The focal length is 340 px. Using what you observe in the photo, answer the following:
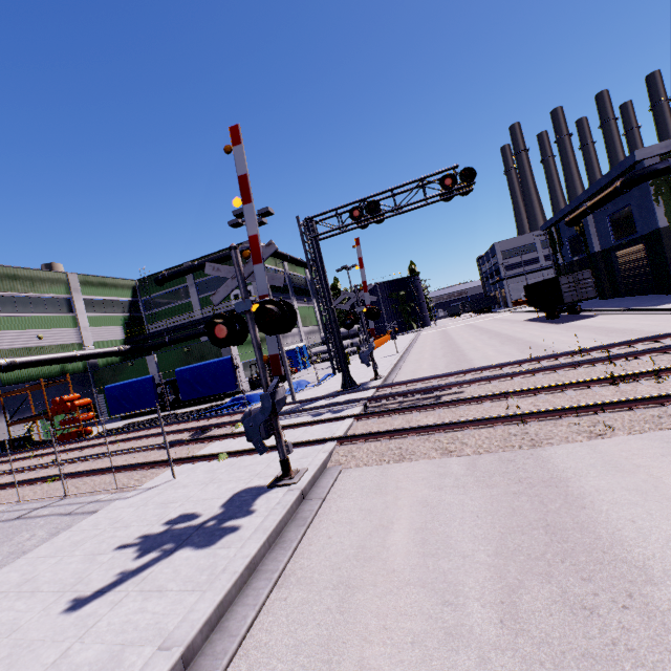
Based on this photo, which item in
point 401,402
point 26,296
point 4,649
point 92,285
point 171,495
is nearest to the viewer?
point 4,649

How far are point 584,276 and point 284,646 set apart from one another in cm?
3059

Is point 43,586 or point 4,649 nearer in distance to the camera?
point 4,649

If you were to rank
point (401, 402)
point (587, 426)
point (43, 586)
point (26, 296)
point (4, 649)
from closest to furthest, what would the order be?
1. point (4, 649)
2. point (43, 586)
3. point (587, 426)
4. point (401, 402)
5. point (26, 296)

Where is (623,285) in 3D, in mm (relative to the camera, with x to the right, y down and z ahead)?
(27102, -4690, 31594)

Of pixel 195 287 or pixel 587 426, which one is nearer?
pixel 587 426

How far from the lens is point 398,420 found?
9.93 metres

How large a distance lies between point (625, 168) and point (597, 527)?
31797 millimetres

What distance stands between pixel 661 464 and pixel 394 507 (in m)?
4.06

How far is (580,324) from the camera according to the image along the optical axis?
73.2 feet

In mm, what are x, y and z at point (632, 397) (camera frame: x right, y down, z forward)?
(6202, 1302, 7000)

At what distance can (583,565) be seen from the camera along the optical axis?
3619 mm

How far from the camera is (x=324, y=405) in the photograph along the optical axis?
13.7 metres

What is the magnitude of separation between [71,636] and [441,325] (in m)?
70.8

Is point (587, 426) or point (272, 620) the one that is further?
point (587, 426)

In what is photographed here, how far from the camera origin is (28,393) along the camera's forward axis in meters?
26.3

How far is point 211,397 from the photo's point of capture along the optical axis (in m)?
26.8

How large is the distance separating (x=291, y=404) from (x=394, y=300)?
6152 cm

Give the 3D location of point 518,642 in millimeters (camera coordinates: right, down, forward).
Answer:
(1630, 2731, 2988)

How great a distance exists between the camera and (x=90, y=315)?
34469 millimetres

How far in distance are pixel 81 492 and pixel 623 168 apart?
37.6 meters

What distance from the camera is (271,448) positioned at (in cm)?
955

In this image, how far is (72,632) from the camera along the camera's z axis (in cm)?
407
